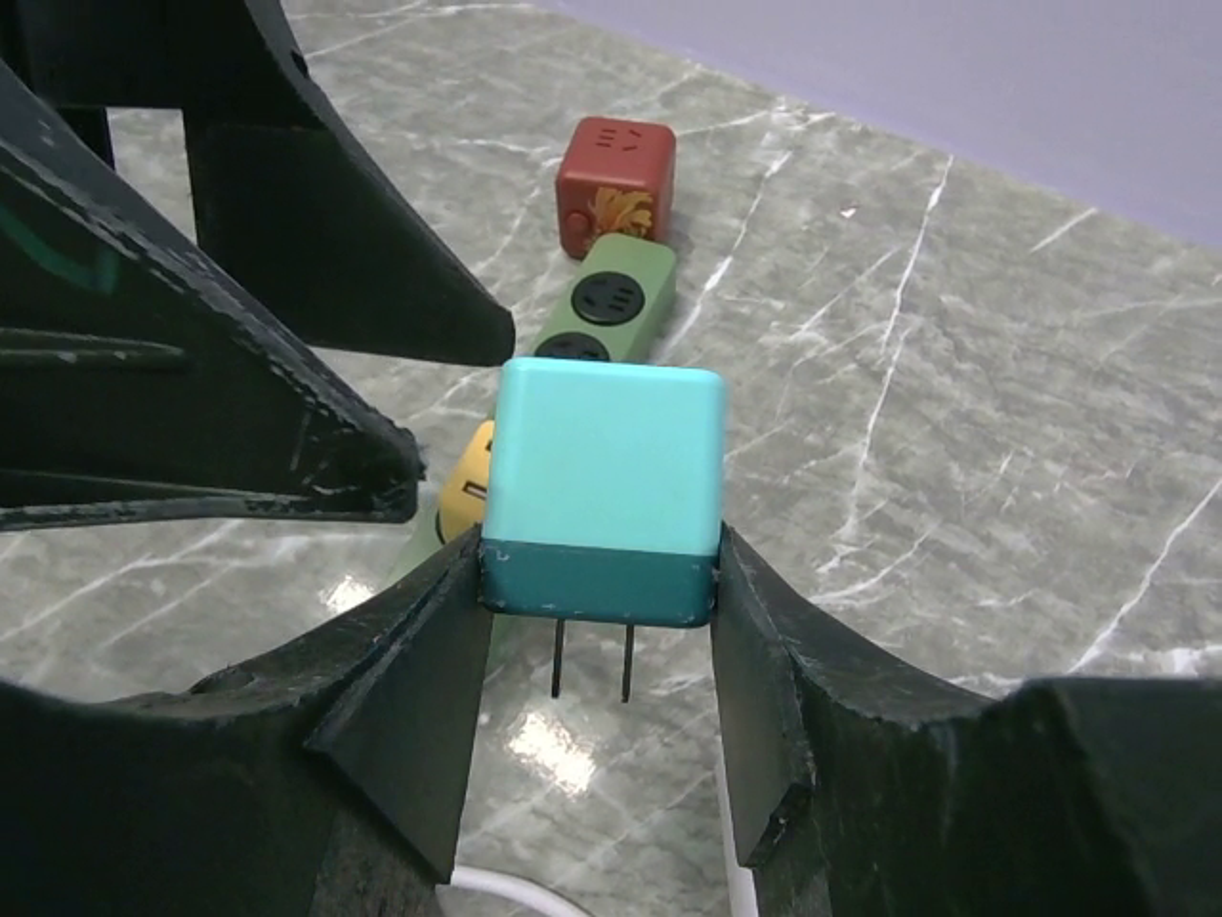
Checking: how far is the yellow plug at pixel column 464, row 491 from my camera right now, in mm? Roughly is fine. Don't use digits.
Two hundred sixty millimetres
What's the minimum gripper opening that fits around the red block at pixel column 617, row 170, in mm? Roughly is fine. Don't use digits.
Sixty-two millimetres
